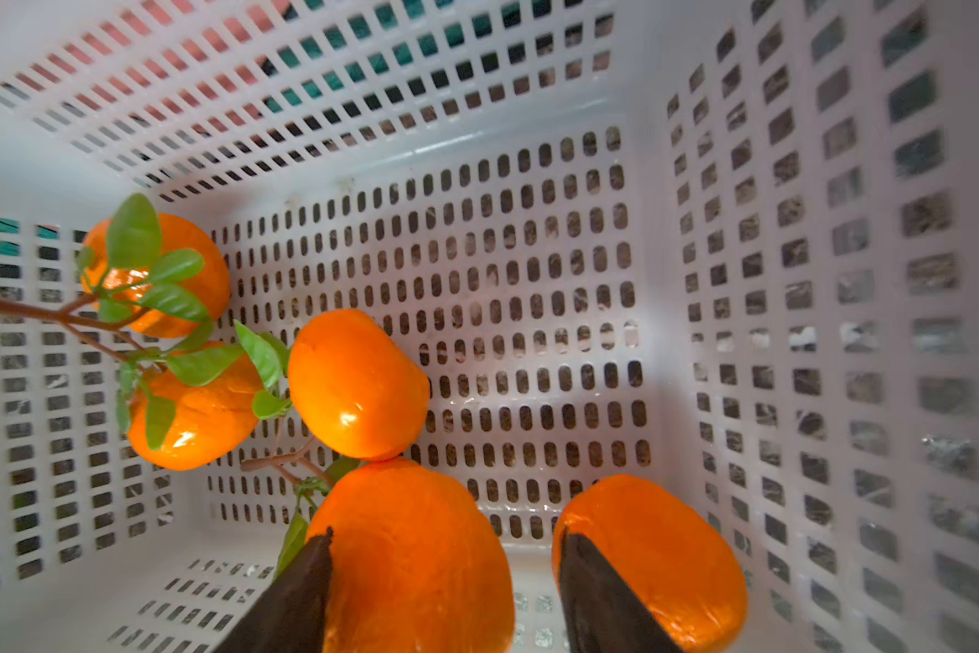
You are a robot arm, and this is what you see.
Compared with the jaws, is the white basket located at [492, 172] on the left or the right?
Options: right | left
right
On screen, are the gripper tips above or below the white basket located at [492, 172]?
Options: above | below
below
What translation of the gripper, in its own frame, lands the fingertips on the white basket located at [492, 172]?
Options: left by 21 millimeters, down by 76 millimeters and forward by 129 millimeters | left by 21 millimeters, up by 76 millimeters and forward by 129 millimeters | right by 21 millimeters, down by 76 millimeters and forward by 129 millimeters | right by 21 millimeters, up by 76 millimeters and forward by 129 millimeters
right by 21 millimeters, up by 76 millimeters and forward by 129 millimeters
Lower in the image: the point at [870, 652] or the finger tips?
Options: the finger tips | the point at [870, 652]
the point at [870, 652]
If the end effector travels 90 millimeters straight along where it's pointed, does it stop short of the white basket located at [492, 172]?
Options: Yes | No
Yes
